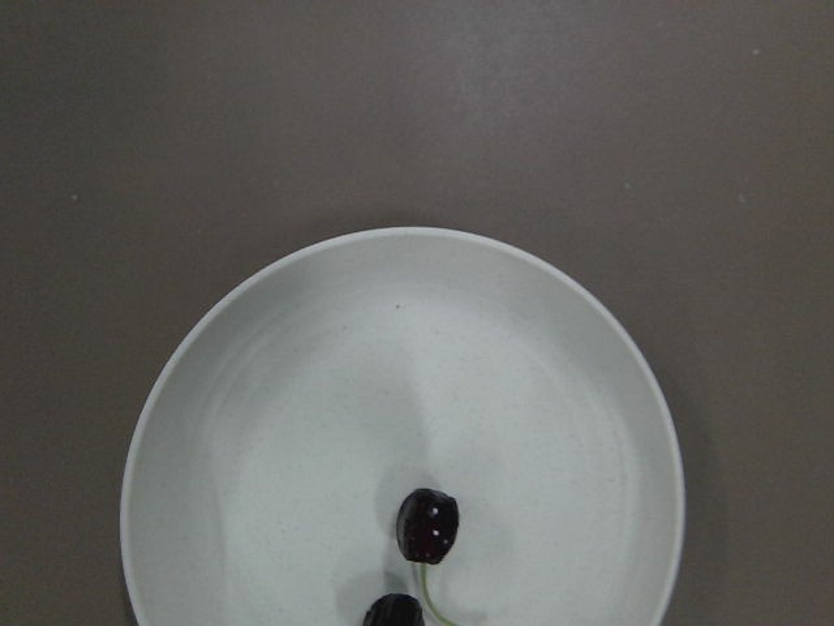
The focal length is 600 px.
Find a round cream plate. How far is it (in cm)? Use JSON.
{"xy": [326, 391], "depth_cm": 23.8}
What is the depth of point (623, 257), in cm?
25.9
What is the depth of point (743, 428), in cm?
25.7
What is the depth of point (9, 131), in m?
0.238
